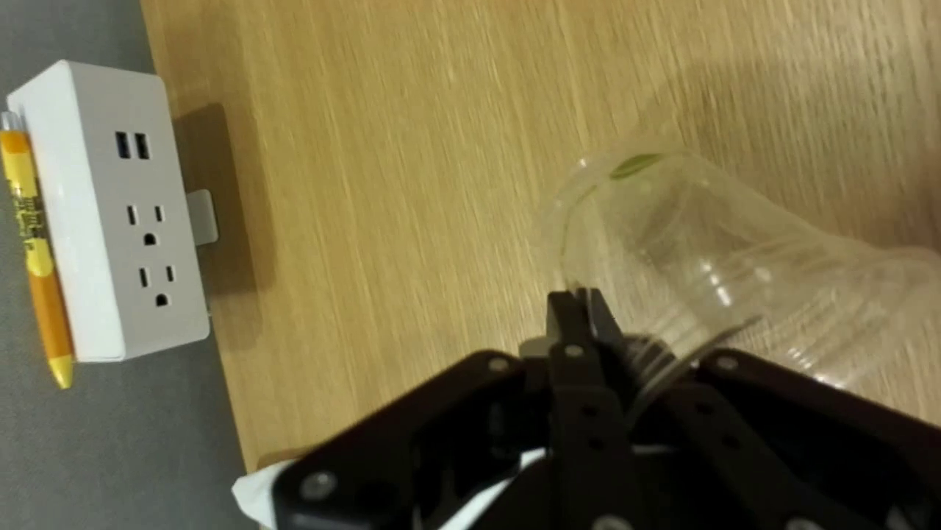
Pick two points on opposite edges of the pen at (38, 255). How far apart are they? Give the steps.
Real size ≈ 14.4 cm
Edges: (7, 111), (67, 387)
Apparent size = √((67 - 7)² + (387 - 111)²) = 282 px
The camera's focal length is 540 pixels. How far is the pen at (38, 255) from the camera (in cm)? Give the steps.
Distance from the camera = focal length · real size / apparent size = 540 · 14.4 / 282 = 27.6 cm
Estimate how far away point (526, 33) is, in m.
0.22
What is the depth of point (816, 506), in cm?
7.3
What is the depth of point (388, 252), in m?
0.28
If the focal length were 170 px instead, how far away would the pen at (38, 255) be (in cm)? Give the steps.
Distance from the camera = focal length · real size / apparent size = 170 · 14.4 / 282 = 8.7 cm
